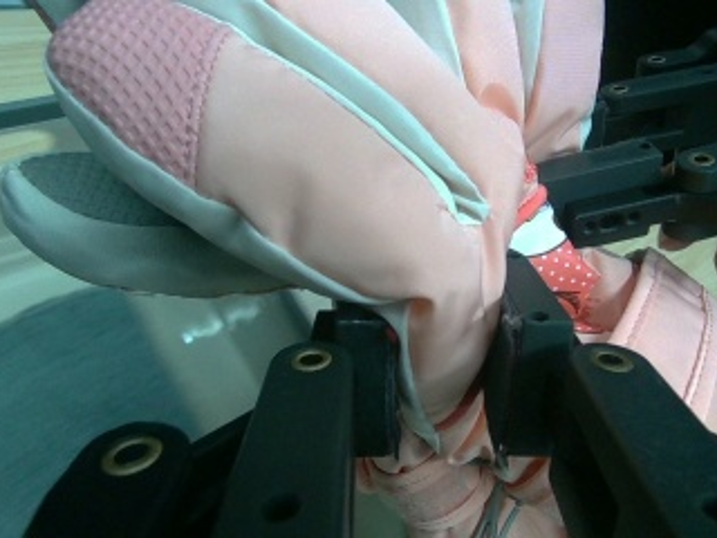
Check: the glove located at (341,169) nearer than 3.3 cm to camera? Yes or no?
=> No.
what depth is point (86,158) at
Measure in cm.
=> 7.9 cm.
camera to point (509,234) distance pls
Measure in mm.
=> 86 mm.
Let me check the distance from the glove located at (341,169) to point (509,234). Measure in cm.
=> 3.6 cm.
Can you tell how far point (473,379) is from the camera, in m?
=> 0.089 m.
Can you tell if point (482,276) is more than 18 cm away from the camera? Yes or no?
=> No.
